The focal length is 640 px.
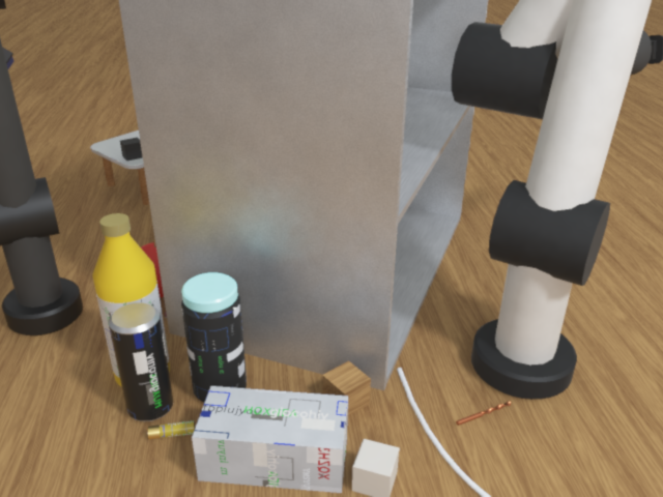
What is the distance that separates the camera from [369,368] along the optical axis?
765 millimetres

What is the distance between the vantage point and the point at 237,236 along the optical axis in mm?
741

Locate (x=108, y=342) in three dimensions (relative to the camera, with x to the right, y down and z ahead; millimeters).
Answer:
(-262, 110, 749)

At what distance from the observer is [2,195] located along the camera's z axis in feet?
2.515

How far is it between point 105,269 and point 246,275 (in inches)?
6.33

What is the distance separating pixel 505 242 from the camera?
696mm

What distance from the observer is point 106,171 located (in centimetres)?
124.8

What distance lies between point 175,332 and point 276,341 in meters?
0.154

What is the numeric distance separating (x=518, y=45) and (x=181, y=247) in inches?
17.84

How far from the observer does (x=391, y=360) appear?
808 millimetres

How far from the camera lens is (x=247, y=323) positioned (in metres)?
0.804

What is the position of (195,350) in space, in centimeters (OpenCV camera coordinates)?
(-15.1, 11.3, 70.9)

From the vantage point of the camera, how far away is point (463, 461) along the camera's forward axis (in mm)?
683

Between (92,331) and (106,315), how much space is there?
0.547ft

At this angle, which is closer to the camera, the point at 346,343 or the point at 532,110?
the point at 532,110

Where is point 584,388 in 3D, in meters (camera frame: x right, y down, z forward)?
(0.310, 0.172, 0.781)

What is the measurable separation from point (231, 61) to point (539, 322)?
1.457 ft

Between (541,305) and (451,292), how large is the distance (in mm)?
242

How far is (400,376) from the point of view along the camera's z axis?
2.595 feet
